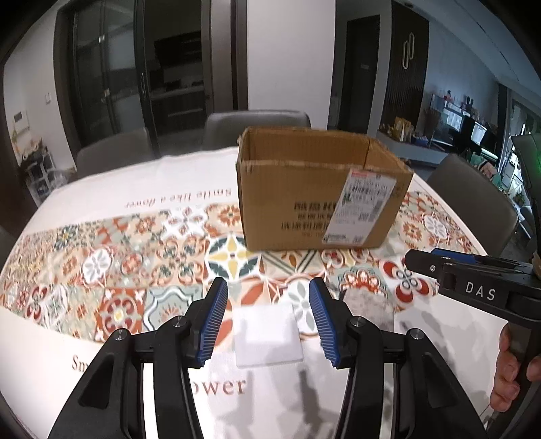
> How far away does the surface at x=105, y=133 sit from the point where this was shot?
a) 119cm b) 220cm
a)
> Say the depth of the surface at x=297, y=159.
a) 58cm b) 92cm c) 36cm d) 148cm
c)
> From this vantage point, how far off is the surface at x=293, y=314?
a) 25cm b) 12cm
a)
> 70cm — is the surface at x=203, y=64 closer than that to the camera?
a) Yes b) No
b)
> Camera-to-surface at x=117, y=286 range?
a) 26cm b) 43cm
a)
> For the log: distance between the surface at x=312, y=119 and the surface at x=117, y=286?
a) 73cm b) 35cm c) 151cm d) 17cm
c)
